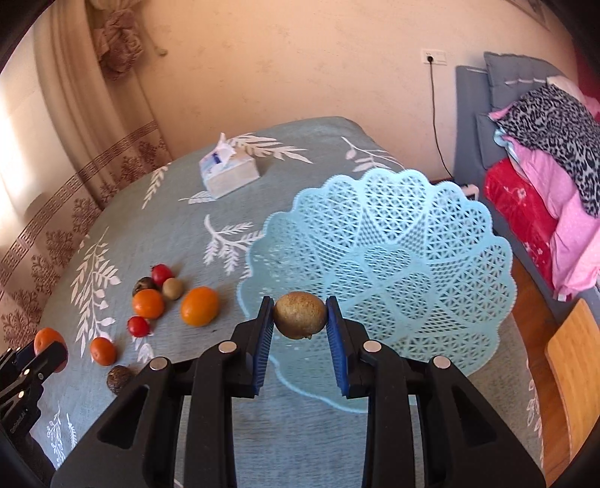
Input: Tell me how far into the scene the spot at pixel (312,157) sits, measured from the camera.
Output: approximately 40.6 centimetres
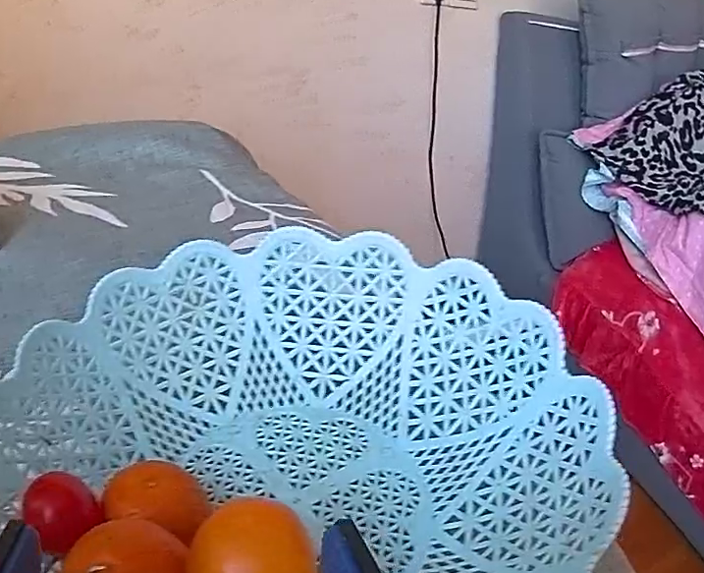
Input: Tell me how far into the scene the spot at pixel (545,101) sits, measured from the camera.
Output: approximately 144.7 centimetres
